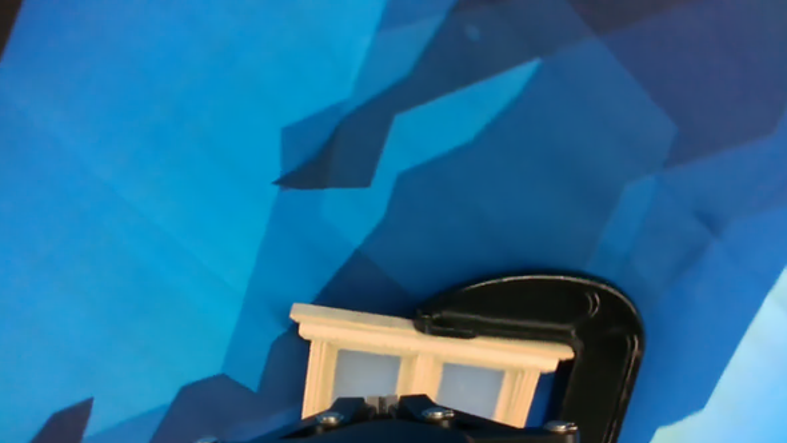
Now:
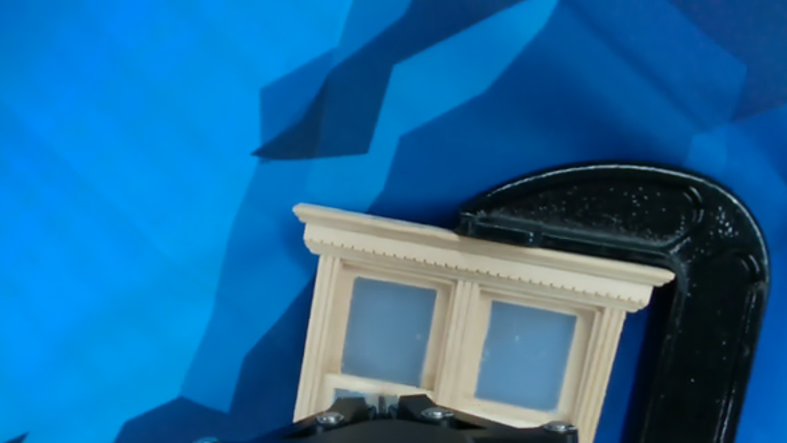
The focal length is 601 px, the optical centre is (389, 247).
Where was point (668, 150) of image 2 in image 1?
[576, 255]
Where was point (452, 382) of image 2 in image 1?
hidden
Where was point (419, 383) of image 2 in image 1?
hidden
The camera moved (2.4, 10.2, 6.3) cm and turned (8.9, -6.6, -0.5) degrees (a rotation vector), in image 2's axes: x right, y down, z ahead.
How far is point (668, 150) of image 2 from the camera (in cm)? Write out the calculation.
Match in image 1: (576, 255)
Lens distortion: small
With the camera's turn undone = (576, 255) rotated by (-8.9, 6.6, 0.5) degrees = (658, 354)
Shift in y = 354 - 150 = 204 px
Pixels from centre = 354 - 247 = 107 px
Depth = (focal length · move down - pixels from centre · move ahead) / shift = (601 · 10.2 - 107 · 6.3) / 204 = (6130.2 - 674.1) / 204 = 5456.1 / 204 = 26.7 cm
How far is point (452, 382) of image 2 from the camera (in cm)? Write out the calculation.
Match in image 1: hidden, so can't triangulate
Depth ≈ 27.6 cm
